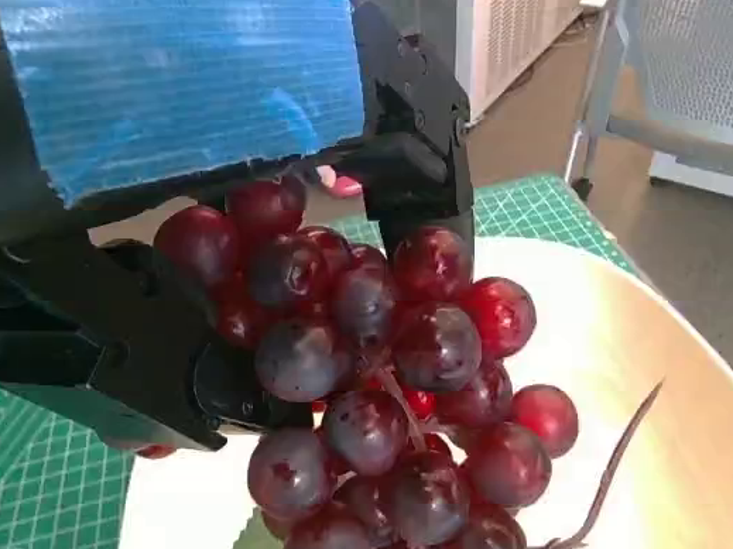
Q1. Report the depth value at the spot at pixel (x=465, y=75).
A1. Around 1.60 m.

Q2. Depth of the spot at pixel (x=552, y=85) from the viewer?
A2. Depth: 1.92 m.

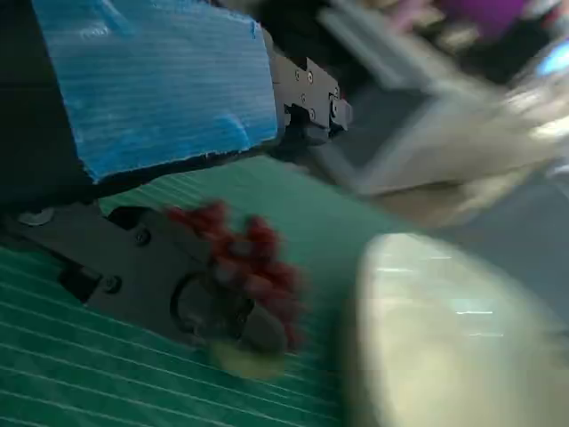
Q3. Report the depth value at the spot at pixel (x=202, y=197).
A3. Around 0.34 m.

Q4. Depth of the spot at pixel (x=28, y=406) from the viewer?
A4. Depth: 0.16 m.

